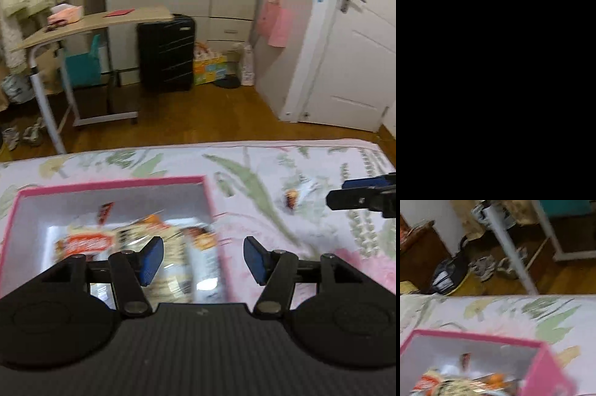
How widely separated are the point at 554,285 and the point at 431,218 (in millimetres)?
1017

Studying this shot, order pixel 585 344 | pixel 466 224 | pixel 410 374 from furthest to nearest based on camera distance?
pixel 466 224 → pixel 410 374 → pixel 585 344

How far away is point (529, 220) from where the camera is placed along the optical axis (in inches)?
61.04

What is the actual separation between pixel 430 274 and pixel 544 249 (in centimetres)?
57.3

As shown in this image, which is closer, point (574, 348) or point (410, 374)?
point (574, 348)

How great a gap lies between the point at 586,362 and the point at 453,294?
37.92 inches

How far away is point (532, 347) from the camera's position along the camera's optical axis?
1.037 ft

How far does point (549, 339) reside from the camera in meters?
0.450

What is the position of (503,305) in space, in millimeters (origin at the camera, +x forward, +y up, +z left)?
(602, -16, -13)

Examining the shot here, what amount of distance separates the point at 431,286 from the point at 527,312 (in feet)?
2.832

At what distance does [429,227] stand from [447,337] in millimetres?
1089

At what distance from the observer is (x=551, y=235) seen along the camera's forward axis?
4.353 ft

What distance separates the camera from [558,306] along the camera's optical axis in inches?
20.15

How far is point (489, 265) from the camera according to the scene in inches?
67.37

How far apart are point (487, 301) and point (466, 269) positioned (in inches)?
27.80

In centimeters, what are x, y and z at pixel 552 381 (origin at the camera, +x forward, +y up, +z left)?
(30.4, -9.6, -6.3)

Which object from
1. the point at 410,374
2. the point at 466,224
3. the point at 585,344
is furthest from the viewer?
the point at 466,224

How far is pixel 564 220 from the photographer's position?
57.40 inches

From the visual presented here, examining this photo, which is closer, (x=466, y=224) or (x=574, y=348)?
(x=574, y=348)

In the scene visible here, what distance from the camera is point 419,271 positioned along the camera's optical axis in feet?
4.376

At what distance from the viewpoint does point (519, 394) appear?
10.33 inches

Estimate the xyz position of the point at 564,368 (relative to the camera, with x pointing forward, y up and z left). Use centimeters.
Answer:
(38.8, -10.3, -9.7)
